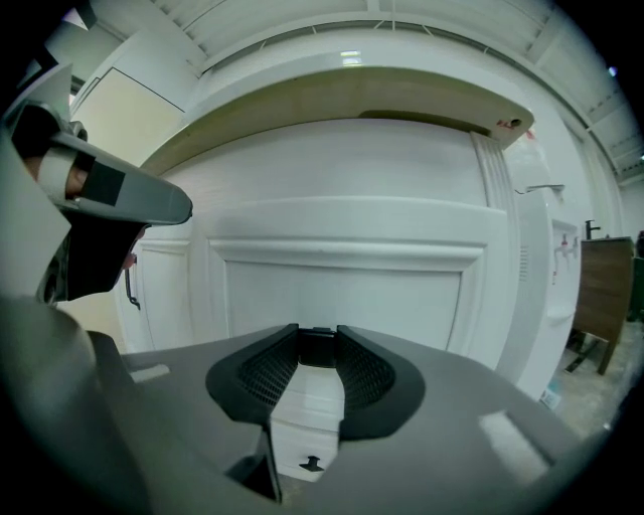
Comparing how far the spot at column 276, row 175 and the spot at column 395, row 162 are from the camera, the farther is the spot at column 276, row 175.
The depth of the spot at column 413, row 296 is 4.5 inches.
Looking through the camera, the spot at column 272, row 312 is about 5.4 inches away.
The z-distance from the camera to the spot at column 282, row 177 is 5.4 inches.
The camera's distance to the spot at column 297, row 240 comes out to 5.1 inches.
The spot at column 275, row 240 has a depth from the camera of 5.3 inches.
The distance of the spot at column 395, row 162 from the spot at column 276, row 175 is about 4.5 inches.
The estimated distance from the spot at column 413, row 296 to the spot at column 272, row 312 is 5.0 inches.
